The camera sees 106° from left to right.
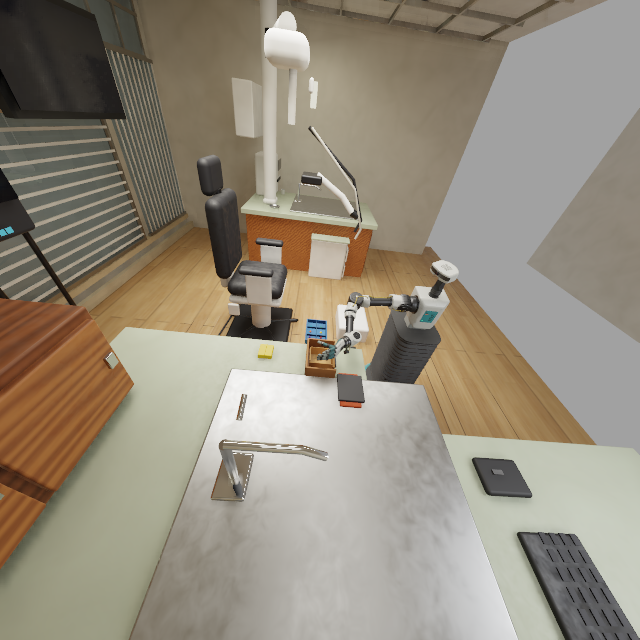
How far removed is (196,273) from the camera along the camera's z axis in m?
3.673

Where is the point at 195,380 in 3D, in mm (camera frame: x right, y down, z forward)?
(-632, 307, 1219)

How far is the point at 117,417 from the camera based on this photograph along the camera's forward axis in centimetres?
103.7

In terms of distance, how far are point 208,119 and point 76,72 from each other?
2.341 meters

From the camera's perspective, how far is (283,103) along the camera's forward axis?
377.3 centimetres

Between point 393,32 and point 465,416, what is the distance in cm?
498.7

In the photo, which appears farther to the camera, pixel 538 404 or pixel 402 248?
pixel 402 248

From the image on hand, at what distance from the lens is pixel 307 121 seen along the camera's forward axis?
3.908 m

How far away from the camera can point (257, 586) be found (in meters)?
0.703

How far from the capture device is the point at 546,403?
100.40 inches

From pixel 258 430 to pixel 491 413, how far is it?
7.913 feet

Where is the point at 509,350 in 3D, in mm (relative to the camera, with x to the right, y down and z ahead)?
(2488, 400, 3150)

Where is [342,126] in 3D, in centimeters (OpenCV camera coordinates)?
(37.0, -317.8, 394.1)

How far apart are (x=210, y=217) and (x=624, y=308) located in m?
6.115

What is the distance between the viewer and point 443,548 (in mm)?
817

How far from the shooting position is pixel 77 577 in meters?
0.689

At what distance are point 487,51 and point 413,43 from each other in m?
1.063

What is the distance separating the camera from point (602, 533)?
1032 mm

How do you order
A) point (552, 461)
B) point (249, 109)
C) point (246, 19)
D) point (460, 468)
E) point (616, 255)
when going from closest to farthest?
point (460, 468), point (552, 461), point (249, 109), point (246, 19), point (616, 255)

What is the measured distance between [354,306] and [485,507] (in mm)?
1138

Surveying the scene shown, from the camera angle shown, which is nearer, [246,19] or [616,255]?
[246,19]

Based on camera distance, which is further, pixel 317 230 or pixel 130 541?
pixel 317 230

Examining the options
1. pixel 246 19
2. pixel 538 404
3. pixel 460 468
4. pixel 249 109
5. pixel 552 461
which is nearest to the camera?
pixel 460 468
